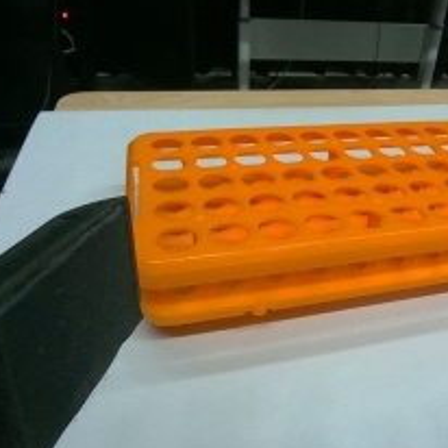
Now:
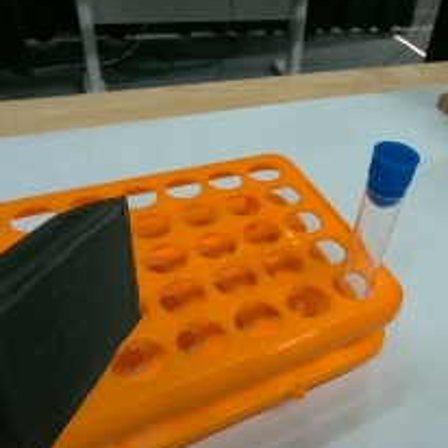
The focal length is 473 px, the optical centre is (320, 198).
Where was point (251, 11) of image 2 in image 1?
[385, 53]
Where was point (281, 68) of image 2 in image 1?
hidden
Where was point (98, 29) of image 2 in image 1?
[252, 63]
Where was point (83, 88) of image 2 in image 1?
hidden
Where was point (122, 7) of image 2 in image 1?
[275, 46]
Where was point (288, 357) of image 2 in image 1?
out of view
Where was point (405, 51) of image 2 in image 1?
out of view
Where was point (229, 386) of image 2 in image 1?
out of view
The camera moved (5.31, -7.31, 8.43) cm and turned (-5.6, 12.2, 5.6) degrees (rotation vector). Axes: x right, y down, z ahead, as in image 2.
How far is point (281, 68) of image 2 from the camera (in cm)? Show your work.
Match in image 1: hidden, so can't triangulate
Estimated depth ≈ 195.1 cm
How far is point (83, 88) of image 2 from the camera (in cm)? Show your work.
Match in image 1: hidden, so can't triangulate
Estimated depth ≈ 166.8 cm
